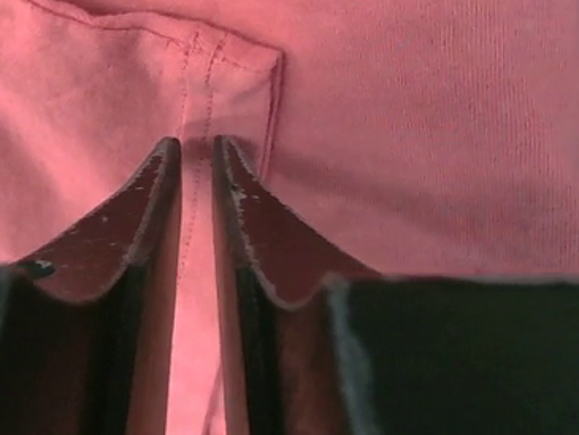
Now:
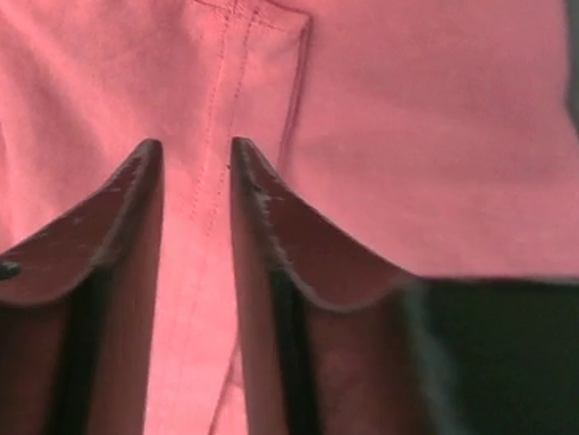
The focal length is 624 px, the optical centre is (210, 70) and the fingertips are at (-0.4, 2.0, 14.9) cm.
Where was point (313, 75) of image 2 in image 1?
[287, 119]
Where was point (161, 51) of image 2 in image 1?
[113, 88]
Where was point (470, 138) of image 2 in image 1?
[471, 202]
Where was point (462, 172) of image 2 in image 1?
[462, 240]
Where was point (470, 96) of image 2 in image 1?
[470, 151]
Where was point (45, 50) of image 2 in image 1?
out of view
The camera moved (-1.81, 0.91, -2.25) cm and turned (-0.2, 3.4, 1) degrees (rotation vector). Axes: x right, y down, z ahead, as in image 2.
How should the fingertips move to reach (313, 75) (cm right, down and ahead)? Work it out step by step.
Match in image 1: (287, 119)
Lens distortion: small
With the camera's turn undone = (287, 119) rotated by (0.2, -3.4, -1) degrees = (250, 116)
Parallax in x = 250 − 313 = -63 px
Pixels from centre = 250 − 210 = 40 px
Depth = (focal length × move right − pixels from centre × move ahead) / parallax = (624 × (-1.81) − 40 × (-2.25)) / (-63) = (-1129.44 − (-90)) / (-63) = -1039.44 / (-63) = 16.5 cm
Right of the camera = (x − centre x) × depth / focal length = (313 − 210) × 16.5 / 624 = 2.7 cm
Down from the camera = (y − centre y) × depth / focal length = (75 − 70) × 16.5 / 624 = 0.1 cm
From the fingertips = (right, down, depth) − fingertips = (2.7, 0.1, 16.5) − (-0.4, 2.0, 14.9) = (3.1, -1.9, 1.6) cm
Between the fingers? no
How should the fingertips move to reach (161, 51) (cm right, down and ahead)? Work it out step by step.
Match in image 1: (113, 88)
Lens distortion: small
With the camera's turn undone = (113, 88) rotated by (0.2, -3.4, -1) degrees = (75, 88)
Parallax in x = 75 − 161 = -86 px
Pixels from centre = 75 − 210 = -135 px
Depth = (focal length × move right − pixels from centre × move ahead) / parallax = (624 × (-1.81) − (-135) × (-2.25)) / (-86) = (-1129.44 − 303.75) / (-86) = -1433.19 / (-86) = 16.7 cm
Right of the camera = (x − centre x) × depth / focal length = (161 − 210) × 16.7 / 624 = -1.3 cm
Down from the camera = (y − centre y) × depth / focal length = (51 − 70) × 16.7 / 624 = -0.5 cm
From the fingertips = (right, down, depth) − fingertips = (-1.3, -0.5, 16.7) − (-0.4, 2.0, 14.9) = (-0.9, -2.5, 1.8) cm
Between the fingers? no
